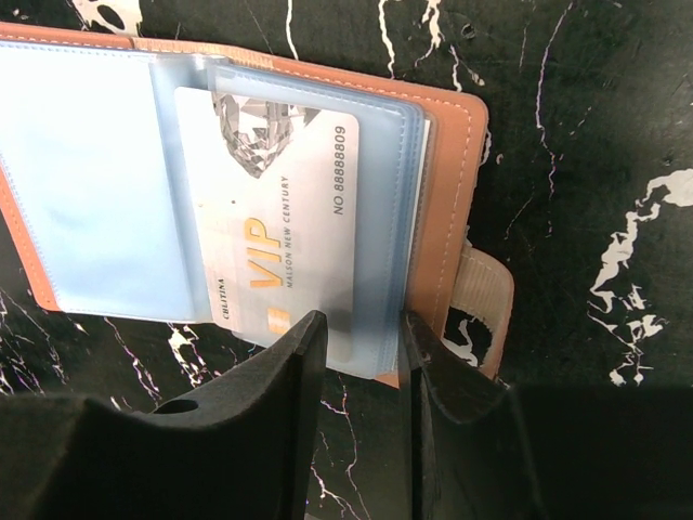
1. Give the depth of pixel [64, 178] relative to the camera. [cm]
Roughly 15.3 centimetres.
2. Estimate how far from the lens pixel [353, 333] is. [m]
That's 0.159 metres.
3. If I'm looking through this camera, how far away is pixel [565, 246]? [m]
0.117 metres from the camera.
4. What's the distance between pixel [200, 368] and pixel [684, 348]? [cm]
Best guess: 19.4 centimetres.
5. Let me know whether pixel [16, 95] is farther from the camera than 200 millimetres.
No.
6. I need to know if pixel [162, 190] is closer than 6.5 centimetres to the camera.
No.
